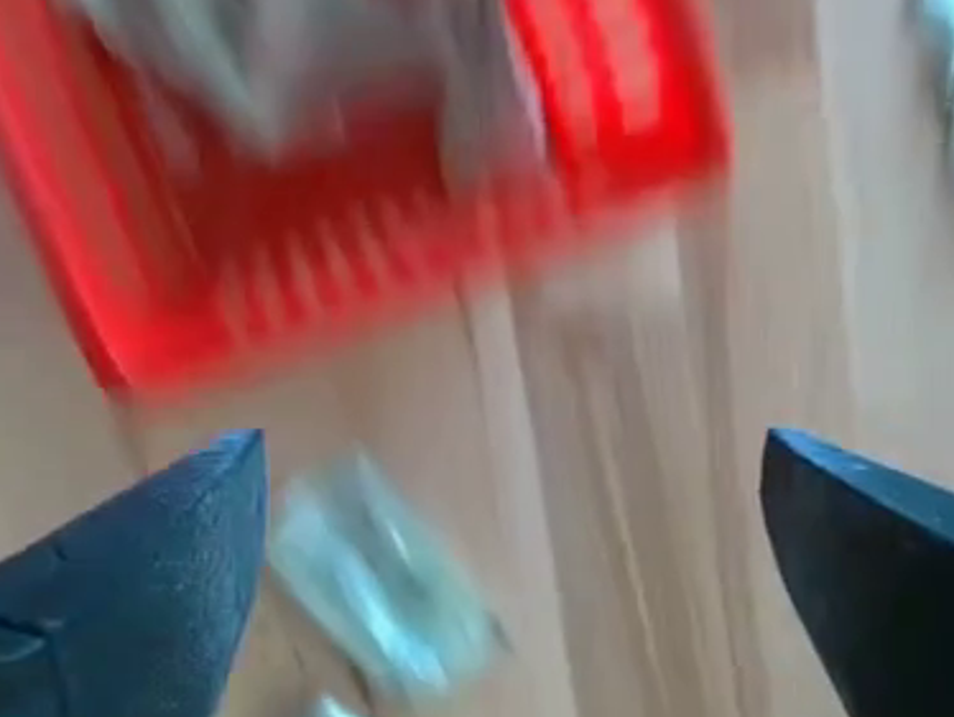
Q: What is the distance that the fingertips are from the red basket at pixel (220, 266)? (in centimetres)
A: 9.6 centimetres.
